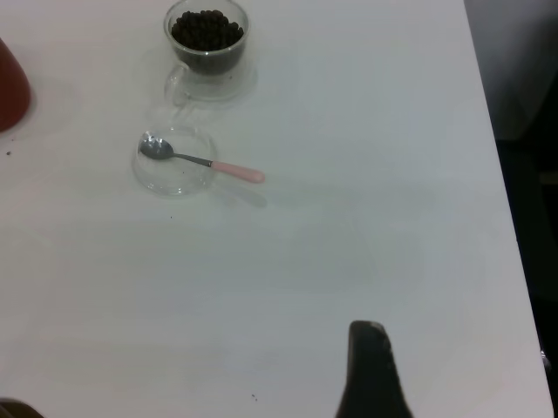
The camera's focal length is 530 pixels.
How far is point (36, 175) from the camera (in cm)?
52.6
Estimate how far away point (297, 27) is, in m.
0.64
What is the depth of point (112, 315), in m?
0.46
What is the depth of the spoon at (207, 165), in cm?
56.0
